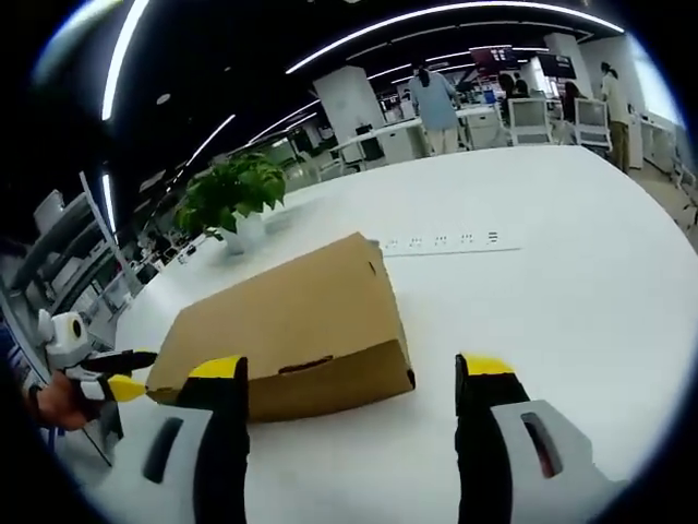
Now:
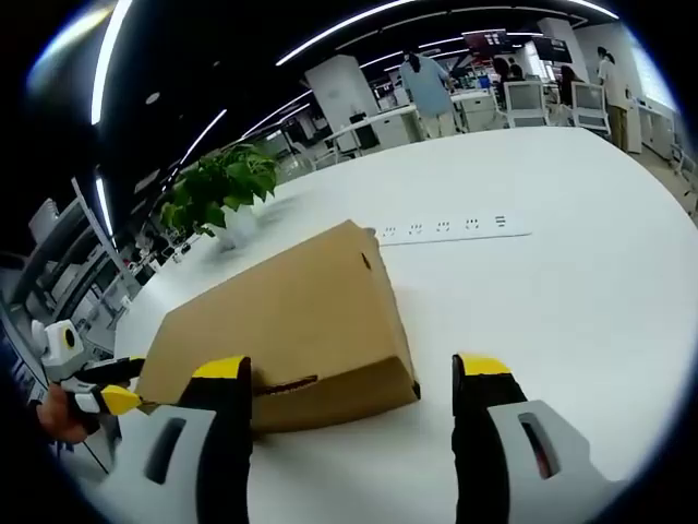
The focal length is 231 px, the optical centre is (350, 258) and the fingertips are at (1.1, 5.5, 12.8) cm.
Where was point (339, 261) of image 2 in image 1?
[347, 268]
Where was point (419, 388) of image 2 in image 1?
[413, 376]
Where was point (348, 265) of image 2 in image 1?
[355, 272]
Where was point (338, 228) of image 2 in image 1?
[347, 240]
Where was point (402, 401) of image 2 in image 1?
[399, 389]
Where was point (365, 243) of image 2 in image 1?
[372, 254]
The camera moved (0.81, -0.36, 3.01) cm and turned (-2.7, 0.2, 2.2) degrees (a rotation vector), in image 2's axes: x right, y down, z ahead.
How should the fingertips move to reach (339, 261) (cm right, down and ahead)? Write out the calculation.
Match in image 1: (347, 268)
Lens distortion: small
Without the rotation = (347, 268) rotated by (2.7, -0.2, -2.2) degrees = (346, 257)
Shift in x = 346 − 339 = 7 px, too small to triangulate
Estimated depth ≈ 16.3 cm
Right of the camera = (x − centre x) × depth ÷ focal length = (339 − 350) × 16.3 ÷ 231 = -0.8 cm
Down from the camera = (y − centre y) × depth ÷ focal length = (261 − 258) × 16.3 ÷ 231 = 0.2 cm
Offset = (right, down, depth) − fingertips = (-0.8, 0.2, 16.3) − (1.1, 5.5, 12.8) = (-1.9, -5.3, 3.5) cm
Would closing now pinch that exact spot? no
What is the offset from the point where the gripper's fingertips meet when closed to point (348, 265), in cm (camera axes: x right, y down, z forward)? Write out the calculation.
Match in image 1: (355, 272)
Lens distortion: small
Without the rotation = (355, 272) rotated by (2.7, -0.2, -2.2) degrees = (355, 261)
Shift in x = 355 − 348 = 7 px, too small to triangulate
Estimated depth ≈ 15.6 cm
Right of the camera = (x − centre x) × depth ÷ focal length = (348 − 350) × 15.6 ÷ 231 = -0.1 cm
Down from the camera = (y − centre y) × depth ÷ focal length = (265 − 258) × 15.6 ÷ 231 = 0.5 cm
Offset = (right, down, depth) − fingertips = (-0.1, 0.5, 15.6) − (1.1, 5.5, 12.8) = (-1.2, -5.0, 2.8) cm
Would closing now pinch that exact spot? no
